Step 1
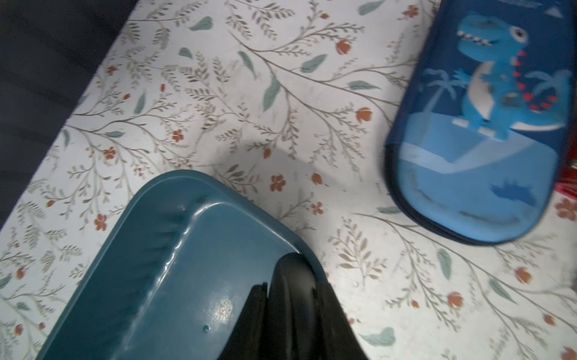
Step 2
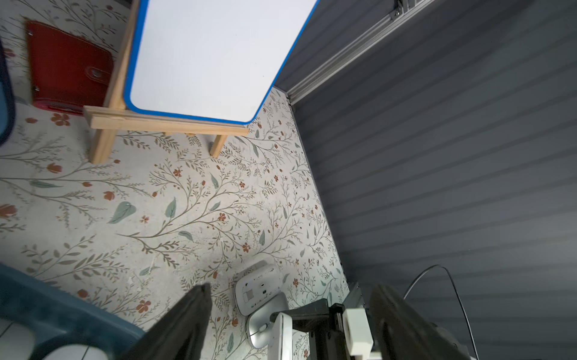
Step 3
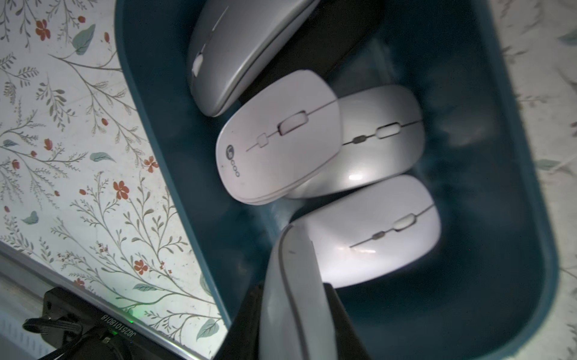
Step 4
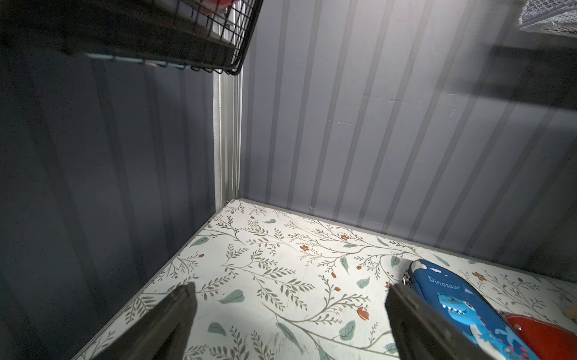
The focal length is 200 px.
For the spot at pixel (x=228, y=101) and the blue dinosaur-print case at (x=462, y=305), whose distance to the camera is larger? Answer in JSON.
{"value": "spot at pixel (x=228, y=101)"}
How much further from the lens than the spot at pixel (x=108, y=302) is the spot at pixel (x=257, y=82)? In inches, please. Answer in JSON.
{"value_in": 5.8}
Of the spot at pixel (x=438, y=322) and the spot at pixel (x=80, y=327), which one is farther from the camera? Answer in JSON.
{"value": "spot at pixel (x=80, y=327)"}
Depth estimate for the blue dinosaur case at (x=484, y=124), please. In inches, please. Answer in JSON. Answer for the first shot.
{"value_in": 5.7}
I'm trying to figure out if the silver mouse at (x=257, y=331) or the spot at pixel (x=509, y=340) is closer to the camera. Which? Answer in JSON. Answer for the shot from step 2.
{"value": "silver mouse at (x=257, y=331)"}
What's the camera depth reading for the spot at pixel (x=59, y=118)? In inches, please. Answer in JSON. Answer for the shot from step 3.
{"value_in": 8.1}
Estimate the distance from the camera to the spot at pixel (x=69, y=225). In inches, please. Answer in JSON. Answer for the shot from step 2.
{"value_in": 8.7}
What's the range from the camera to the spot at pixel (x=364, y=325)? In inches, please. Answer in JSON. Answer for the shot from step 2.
{"value_in": 7.9}
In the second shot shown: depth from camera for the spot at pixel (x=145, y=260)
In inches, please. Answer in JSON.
{"value_in": 10.4}
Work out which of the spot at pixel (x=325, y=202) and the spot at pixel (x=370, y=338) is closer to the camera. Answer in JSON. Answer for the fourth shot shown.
{"value": "spot at pixel (x=370, y=338)"}
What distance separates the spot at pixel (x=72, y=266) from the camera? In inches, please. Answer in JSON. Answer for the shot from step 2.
{"value_in": 8.4}
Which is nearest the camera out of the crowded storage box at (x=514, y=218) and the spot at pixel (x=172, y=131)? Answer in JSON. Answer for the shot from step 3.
{"value": "crowded storage box at (x=514, y=218)"}
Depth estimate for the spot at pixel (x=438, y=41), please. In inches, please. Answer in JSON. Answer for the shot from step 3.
{"value_in": 3.9}
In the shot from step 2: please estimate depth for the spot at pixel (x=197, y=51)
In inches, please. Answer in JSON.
{"value_in": 9.3}
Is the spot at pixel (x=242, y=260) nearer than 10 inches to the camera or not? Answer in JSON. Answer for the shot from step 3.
{"value": true}
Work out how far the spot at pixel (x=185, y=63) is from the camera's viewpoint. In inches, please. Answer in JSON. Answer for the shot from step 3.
{"value_in": 5.9}
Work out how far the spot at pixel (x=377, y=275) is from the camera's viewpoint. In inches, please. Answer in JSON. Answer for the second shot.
{"value_in": 27.3}
